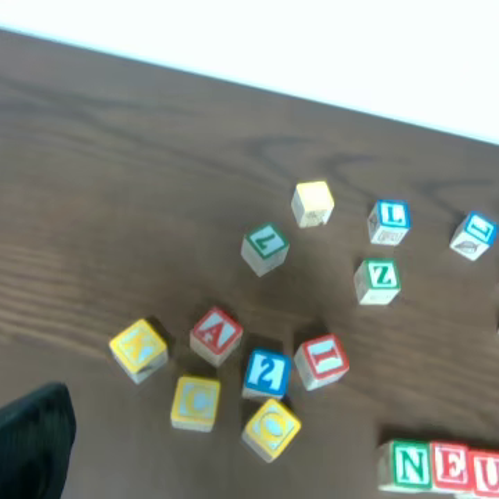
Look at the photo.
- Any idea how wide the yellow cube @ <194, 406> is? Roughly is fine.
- 3 cm
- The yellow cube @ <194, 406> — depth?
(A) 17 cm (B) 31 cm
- (B) 31 cm
